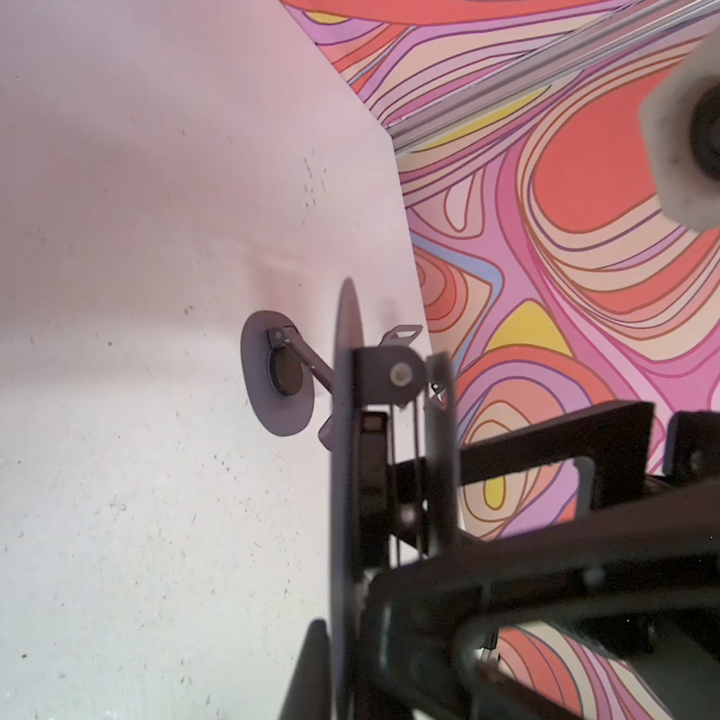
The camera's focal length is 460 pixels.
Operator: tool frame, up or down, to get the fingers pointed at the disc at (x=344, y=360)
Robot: up
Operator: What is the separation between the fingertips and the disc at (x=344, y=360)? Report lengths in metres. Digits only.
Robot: 0.055
